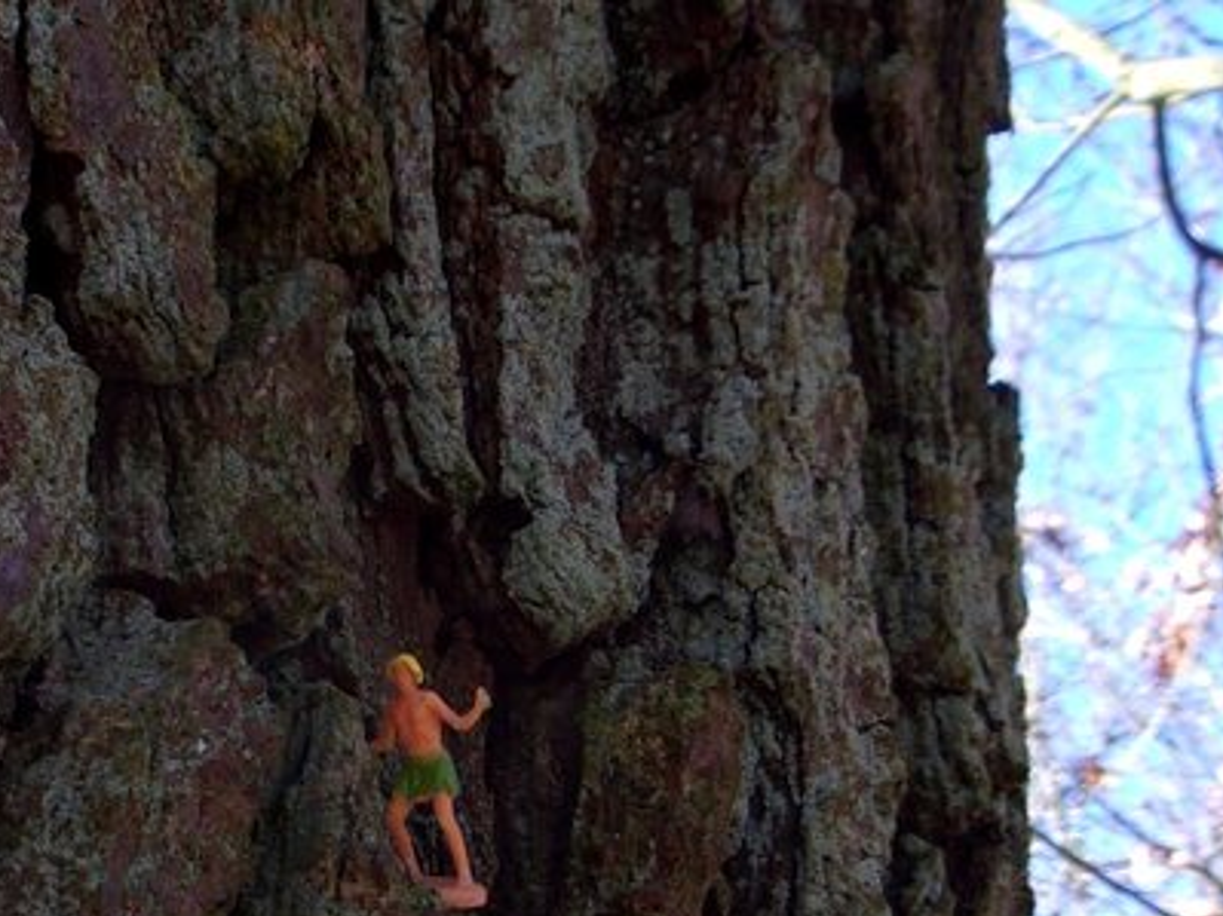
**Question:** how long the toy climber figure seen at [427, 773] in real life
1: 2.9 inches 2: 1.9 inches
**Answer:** 2

